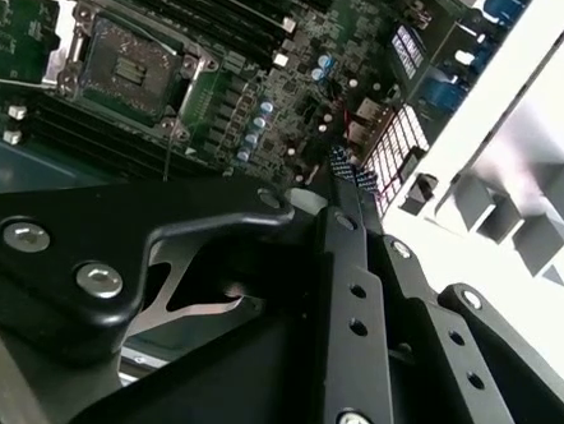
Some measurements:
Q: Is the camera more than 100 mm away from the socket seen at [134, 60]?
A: Yes.
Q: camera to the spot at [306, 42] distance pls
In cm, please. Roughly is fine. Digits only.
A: 33
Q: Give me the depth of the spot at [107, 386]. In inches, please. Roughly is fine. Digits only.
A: 3
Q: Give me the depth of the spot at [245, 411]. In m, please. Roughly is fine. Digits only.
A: 0.07
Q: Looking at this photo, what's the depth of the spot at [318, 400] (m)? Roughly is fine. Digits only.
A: 0.06
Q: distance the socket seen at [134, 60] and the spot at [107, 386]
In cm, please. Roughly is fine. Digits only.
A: 30
